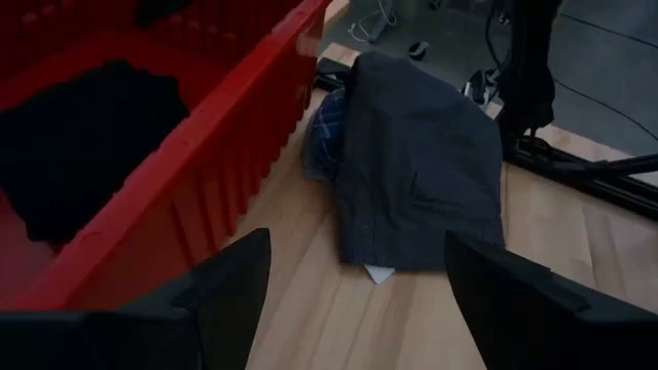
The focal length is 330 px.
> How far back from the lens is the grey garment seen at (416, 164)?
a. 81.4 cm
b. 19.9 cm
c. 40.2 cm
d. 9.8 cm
c.
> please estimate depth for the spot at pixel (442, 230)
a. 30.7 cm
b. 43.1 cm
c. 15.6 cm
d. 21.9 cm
b.
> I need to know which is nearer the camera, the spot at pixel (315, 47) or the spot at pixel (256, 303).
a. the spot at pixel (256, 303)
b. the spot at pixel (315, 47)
a.
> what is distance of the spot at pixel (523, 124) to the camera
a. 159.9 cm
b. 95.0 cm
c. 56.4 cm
c.
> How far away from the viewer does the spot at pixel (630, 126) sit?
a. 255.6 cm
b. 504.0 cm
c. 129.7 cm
a.
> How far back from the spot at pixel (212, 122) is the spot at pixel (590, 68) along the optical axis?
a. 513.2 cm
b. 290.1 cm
b.
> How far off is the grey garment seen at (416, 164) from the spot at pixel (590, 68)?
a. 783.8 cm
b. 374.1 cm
b.
